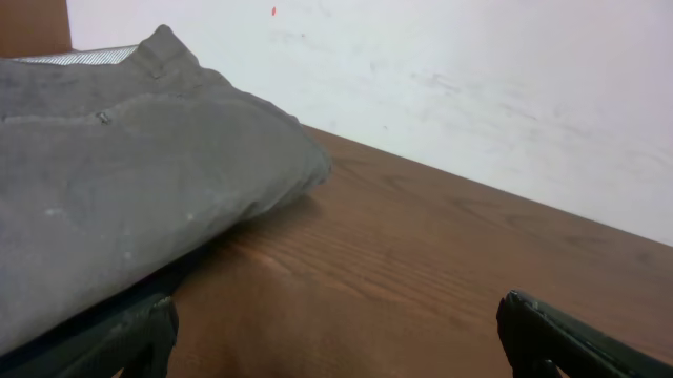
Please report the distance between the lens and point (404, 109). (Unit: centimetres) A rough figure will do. around 57cm
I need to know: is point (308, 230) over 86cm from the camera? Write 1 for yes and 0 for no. 0
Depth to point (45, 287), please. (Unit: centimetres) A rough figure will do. around 17cm
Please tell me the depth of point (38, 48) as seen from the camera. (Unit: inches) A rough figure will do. around 24in
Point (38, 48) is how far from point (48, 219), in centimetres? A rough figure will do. around 63cm
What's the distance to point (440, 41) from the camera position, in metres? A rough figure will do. around 0.52m
